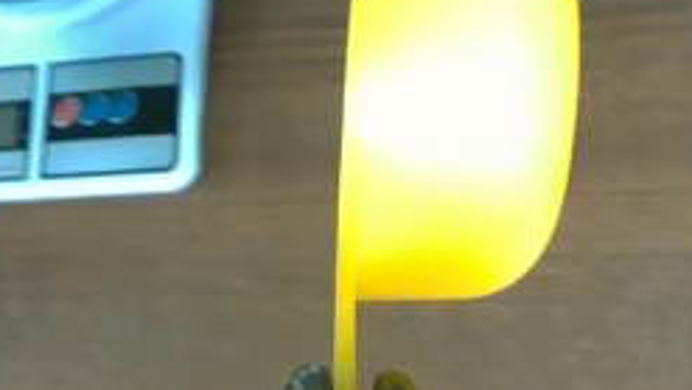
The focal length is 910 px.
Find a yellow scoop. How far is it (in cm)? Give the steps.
Location: (466, 21)
Opposite edges: (344, 151), (567, 166)
Size in pixels = √((567 - 344)² + (166 - 151)²) = 224 px
Physical size ≈ 2.6 cm
Depth = focal length · physical size / size in pixels = 910 · 2.6 / 224 = 10.6 cm
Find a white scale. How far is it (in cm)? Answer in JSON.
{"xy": [54, 82], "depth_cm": 42.9}
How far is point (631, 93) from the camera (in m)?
0.391
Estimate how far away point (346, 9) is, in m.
0.437
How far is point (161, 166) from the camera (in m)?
0.406
